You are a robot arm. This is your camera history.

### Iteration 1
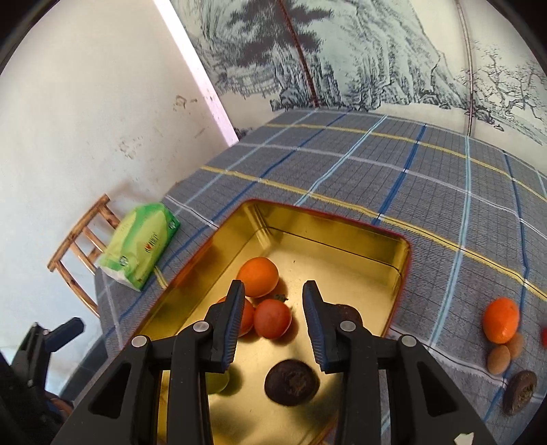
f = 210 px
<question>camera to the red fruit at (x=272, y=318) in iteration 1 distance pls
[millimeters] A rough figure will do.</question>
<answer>154 millimeters</answer>

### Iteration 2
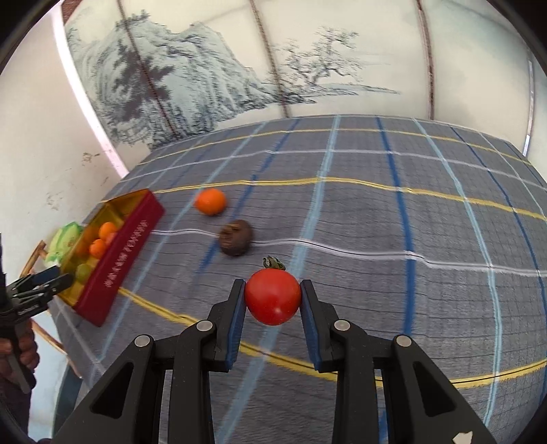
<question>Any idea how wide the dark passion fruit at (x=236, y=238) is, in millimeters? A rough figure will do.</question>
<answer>39 millimeters</answer>
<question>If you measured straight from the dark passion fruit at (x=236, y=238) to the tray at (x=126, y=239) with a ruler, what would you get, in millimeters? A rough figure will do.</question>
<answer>180 millimeters</answer>
